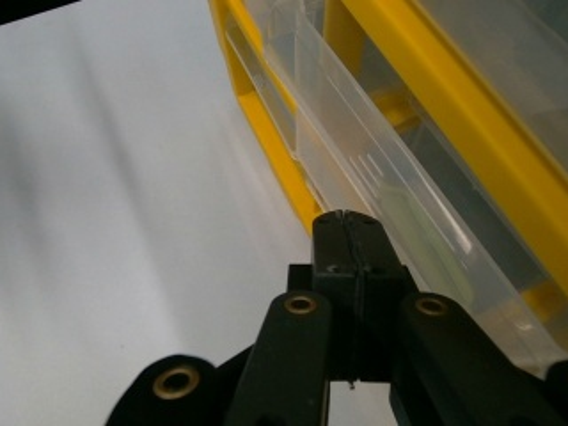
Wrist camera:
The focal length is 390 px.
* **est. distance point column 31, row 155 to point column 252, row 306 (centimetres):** 23.2
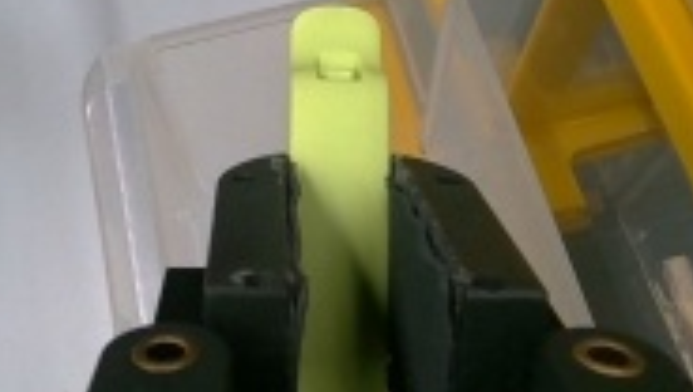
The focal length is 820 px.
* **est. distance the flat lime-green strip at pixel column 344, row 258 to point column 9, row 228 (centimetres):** 29.6
